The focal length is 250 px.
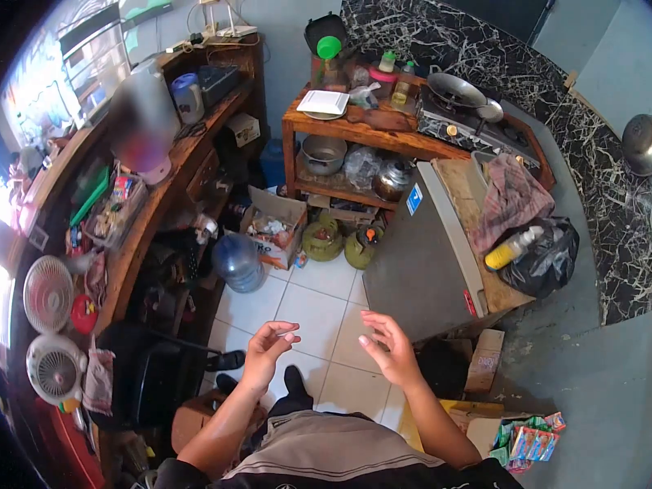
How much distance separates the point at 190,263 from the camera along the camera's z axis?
1.105 meters

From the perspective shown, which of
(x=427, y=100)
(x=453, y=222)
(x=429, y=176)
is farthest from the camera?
(x=427, y=100)

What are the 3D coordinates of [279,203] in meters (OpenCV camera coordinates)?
(-0.310, -0.270, 1.648)

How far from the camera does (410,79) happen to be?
103.3 centimetres

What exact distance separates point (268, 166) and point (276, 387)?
152.3 centimetres

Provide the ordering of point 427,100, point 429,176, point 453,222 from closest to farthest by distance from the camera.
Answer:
point 453,222, point 429,176, point 427,100

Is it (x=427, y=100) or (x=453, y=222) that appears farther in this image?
(x=427, y=100)

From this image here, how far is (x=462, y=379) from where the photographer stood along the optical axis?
124.7cm

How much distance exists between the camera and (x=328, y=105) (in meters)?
0.933

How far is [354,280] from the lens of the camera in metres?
1.678

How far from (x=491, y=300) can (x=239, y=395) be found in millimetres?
604

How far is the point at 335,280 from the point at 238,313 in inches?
26.64

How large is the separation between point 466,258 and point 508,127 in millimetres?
1085

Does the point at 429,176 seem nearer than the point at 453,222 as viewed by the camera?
No

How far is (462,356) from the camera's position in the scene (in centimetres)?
119.4

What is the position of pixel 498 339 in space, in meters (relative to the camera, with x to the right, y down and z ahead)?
(0.970, 0.542, 1.098)

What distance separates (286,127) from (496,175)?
2.864ft

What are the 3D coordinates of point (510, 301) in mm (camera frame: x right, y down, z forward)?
(483, 151, 518)

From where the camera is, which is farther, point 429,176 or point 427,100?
point 427,100

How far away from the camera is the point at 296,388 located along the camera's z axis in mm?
1286

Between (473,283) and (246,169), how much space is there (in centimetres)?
150.8

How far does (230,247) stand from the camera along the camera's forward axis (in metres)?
1.307

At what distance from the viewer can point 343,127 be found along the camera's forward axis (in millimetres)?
966
